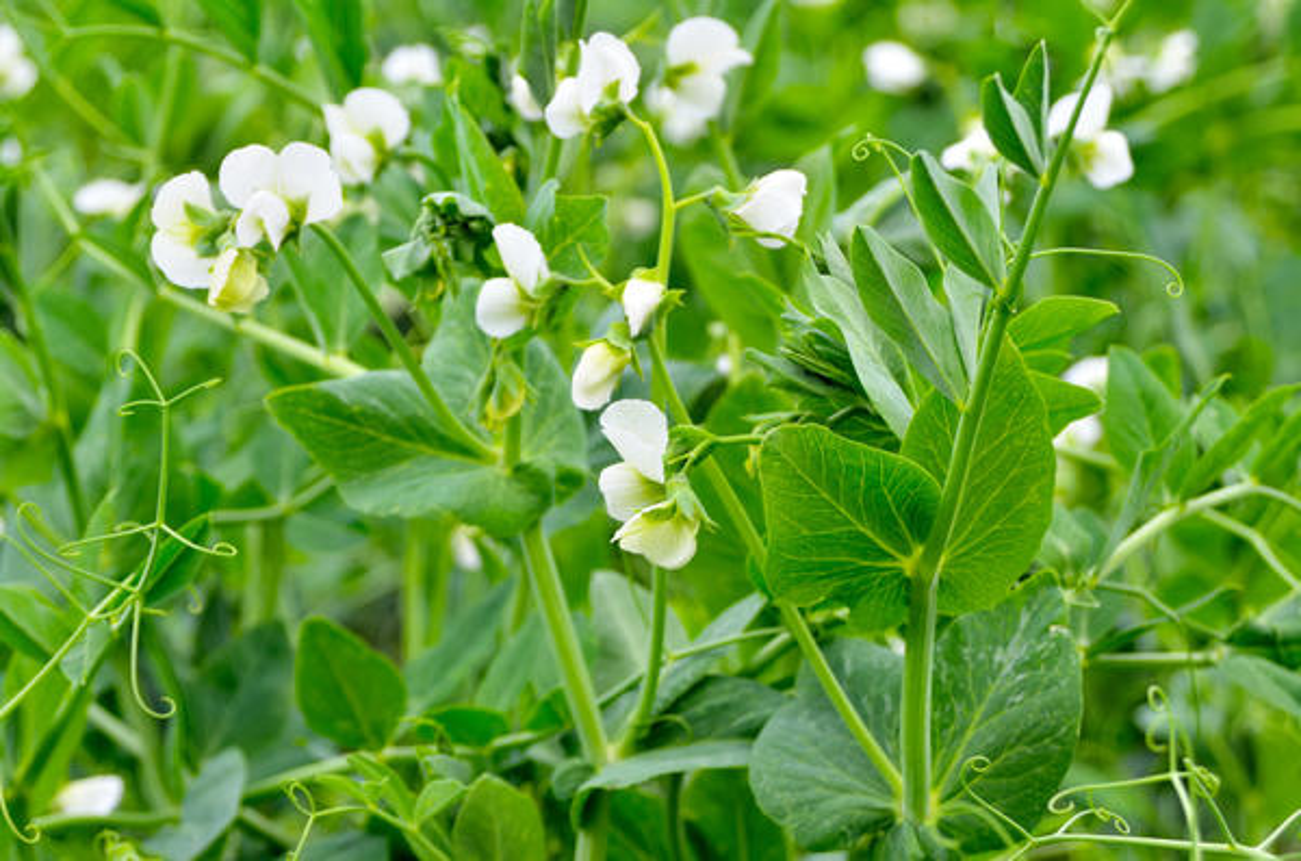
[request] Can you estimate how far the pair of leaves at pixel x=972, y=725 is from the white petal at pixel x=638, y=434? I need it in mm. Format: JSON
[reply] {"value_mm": 137}
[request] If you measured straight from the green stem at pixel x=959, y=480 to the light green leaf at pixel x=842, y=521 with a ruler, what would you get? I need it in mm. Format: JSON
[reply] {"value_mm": 34}
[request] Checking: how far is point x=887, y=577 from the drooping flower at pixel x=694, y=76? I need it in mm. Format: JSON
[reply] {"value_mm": 210}
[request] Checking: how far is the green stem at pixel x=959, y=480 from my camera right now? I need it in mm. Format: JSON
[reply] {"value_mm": 593}
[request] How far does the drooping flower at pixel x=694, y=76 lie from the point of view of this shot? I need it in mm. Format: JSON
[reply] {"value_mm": 752}
